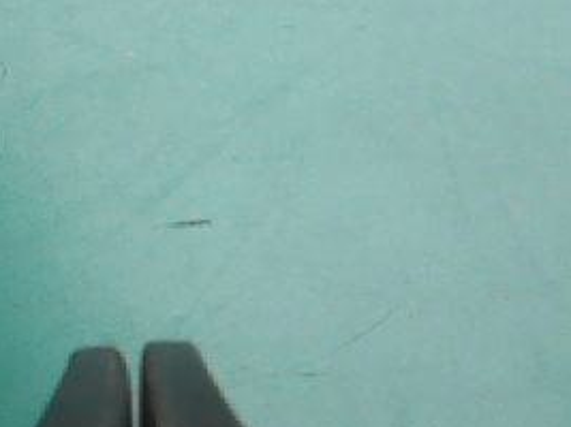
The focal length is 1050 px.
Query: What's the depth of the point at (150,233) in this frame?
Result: 9.4 inches or so.
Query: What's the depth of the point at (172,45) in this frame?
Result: 10.0 inches or so.
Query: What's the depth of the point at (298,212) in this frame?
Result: 9.6 inches or so.
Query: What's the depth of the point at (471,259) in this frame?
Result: 9.7 inches or so.
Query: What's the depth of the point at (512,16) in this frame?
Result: 10.3 inches or so.
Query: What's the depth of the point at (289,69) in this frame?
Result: 10.0 inches or so.
